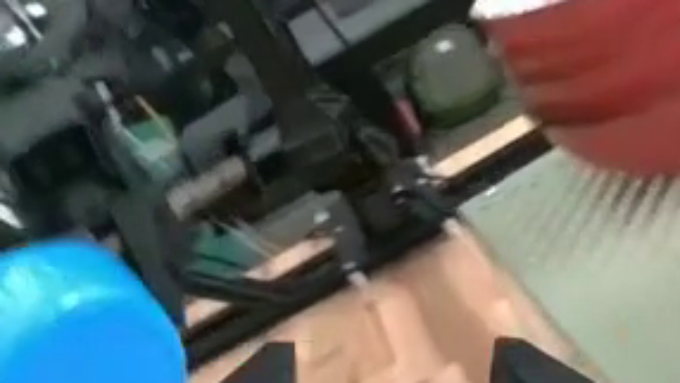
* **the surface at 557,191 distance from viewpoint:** 41.8 centimetres
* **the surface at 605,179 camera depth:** 40.2 centimetres
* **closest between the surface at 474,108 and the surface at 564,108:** the surface at 564,108
